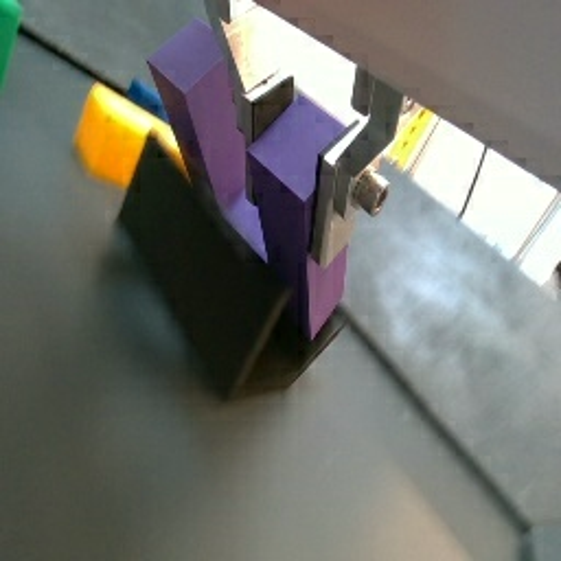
**Question:** Report the depth value at the point at (147, 445).
**Answer:** roughly 11.6 cm

**Question:** Report the depth value at the point at (187, 66).
**Answer:** roughly 15.6 cm

**Question:** Report the depth value at the point at (106, 402).
**Answer:** roughly 11.7 cm

**Question:** Report the depth value at the point at (358, 375).
**Answer:** roughly 28.4 cm

**Question:** Report the depth value at the point at (126, 380).
**Answer:** roughly 12.9 cm

**Question:** Report the depth value at the point at (307, 108).
**Answer:** roughly 13.5 cm

**Question:** How far is it from the point at (126, 380) over to the point at (316, 268)?
**Answer:** roughly 8.6 cm

**Question:** At what distance from the camera does the point at (316, 268) appear?
**Answer:** roughly 15.6 cm

